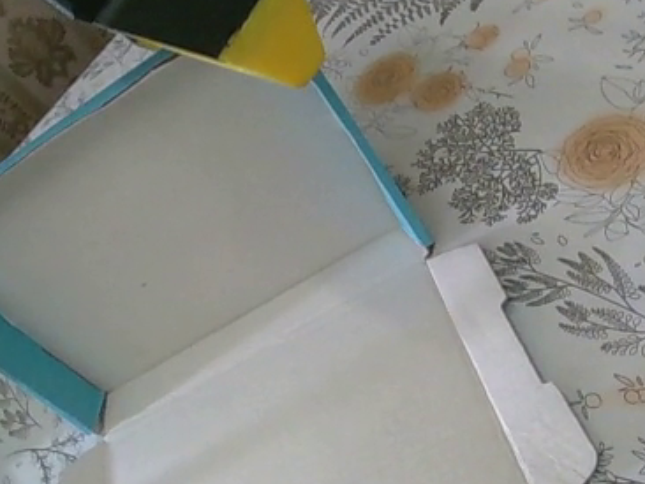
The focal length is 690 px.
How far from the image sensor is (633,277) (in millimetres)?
257

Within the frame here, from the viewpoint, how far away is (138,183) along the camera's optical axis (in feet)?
0.962

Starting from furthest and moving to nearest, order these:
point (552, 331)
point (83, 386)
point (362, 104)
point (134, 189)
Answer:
1. point (362, 104)
2. point (83, 386)
3. point (134, 189)
4. point (552, 331)

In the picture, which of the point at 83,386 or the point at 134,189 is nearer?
the point at 134,189

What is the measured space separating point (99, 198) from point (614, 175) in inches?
8.47

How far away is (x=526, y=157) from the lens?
31.6 centimetres

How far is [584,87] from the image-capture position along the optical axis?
0.324 meters

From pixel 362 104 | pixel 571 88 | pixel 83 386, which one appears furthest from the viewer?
pixel 362 104

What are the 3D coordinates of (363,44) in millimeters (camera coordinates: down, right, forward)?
(-121, 25, 433)

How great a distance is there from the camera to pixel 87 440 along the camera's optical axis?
356 mm

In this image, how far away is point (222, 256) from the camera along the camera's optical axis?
324mm

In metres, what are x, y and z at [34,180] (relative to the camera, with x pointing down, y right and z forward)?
(-0.025, -0.116, 0.276)

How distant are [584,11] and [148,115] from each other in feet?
0.735

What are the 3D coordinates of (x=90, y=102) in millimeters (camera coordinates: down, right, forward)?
(-52, -87, 259)

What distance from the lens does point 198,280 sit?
1.084 ft

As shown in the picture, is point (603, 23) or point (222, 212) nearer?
point (222, 212)

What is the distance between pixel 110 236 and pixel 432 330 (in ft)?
0.485

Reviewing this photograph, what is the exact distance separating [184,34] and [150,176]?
102 mm

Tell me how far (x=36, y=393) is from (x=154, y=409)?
0.058 m

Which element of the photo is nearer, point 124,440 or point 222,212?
point 222,212

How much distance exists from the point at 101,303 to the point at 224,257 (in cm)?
6.5

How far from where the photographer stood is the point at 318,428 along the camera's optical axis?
0.944 feet

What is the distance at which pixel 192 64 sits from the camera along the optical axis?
10.36 inches
